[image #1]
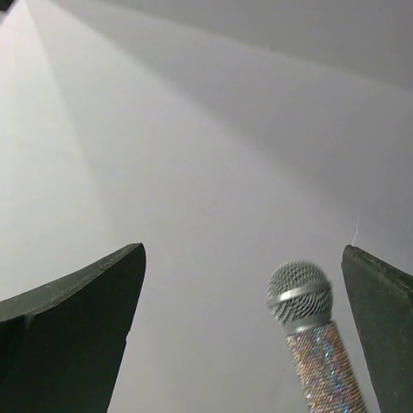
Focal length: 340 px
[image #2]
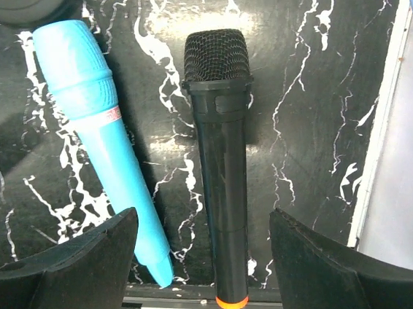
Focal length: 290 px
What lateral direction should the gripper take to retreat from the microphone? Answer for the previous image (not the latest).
Left

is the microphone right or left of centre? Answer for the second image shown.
Left

